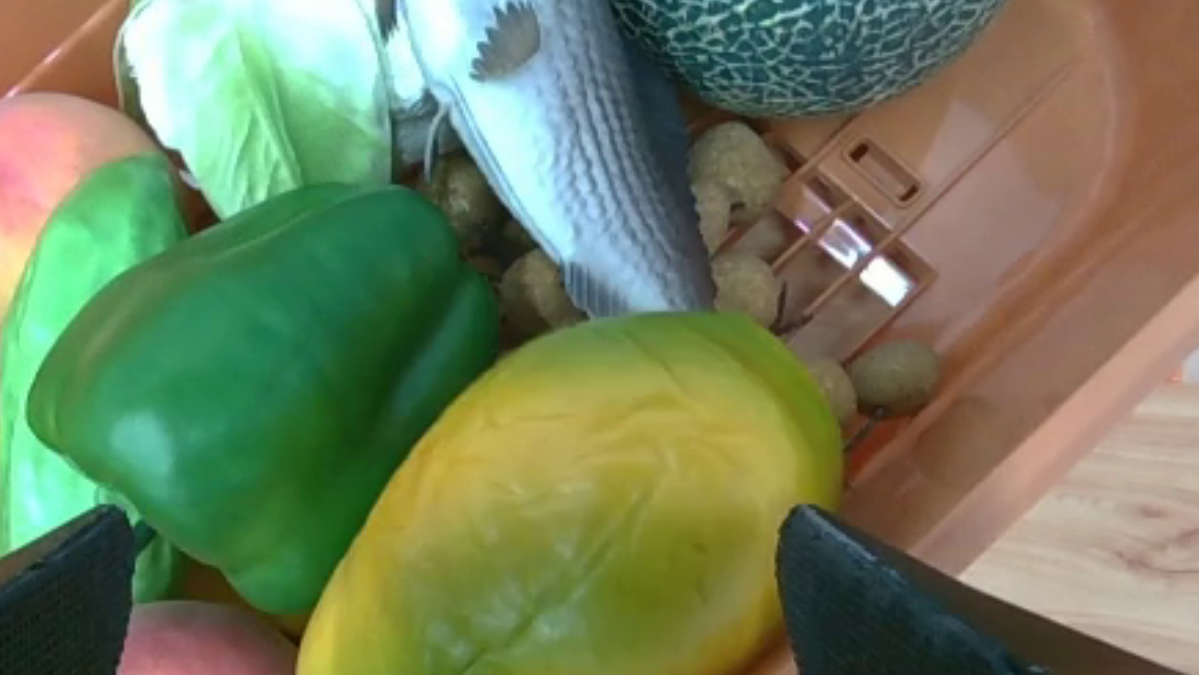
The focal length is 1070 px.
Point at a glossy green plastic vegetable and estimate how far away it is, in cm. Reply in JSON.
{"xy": [260, 373], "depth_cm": 19.2}
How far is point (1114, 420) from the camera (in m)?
0.16
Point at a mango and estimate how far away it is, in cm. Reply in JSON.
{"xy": [560, 571], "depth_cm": 15.6}
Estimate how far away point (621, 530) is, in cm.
15.5
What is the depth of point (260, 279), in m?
0.20
